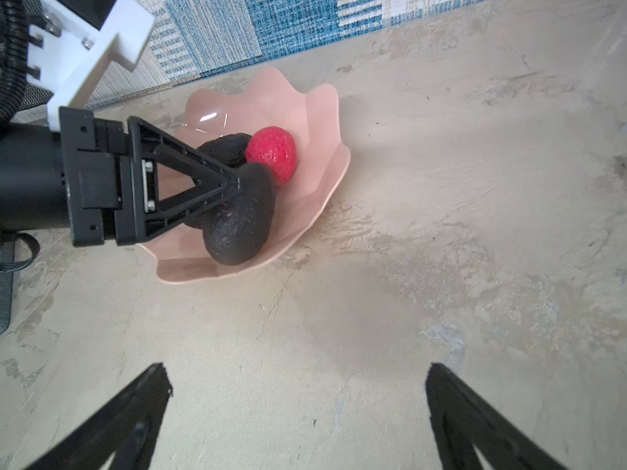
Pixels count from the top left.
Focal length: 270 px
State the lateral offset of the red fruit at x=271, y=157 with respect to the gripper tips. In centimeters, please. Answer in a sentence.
The lateral move that lines the hand up with the red fruit at x=271, y=157 is 2.3 cm left.

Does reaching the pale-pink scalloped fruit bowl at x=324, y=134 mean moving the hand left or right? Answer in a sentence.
From the hand's current position, the pale-pink scalloped fruit bowl at x=324, y=134 is to the right.

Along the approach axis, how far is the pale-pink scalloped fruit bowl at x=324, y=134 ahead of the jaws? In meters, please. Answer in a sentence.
The forward offset of the pale-pink scalloped fruit bowl at x=324, y=134 from the gripper's fingertips along the approach axis is 0.235 m.

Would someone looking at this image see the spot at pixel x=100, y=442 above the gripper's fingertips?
No.

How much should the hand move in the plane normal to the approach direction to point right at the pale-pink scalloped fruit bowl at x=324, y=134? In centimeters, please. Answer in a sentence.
The sideways and vertical offset from the gripper's axis to the pale-pink scalloped fruit bowl at x=324, y=134 is 3.2 cm right and 4.7 cm up.

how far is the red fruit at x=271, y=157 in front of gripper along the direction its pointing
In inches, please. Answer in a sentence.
The forward offset of the red fruit at x=271, y=157 from the gripper's fingertips along the approach axis is 8.3 in.

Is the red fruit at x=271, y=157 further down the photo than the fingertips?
No.

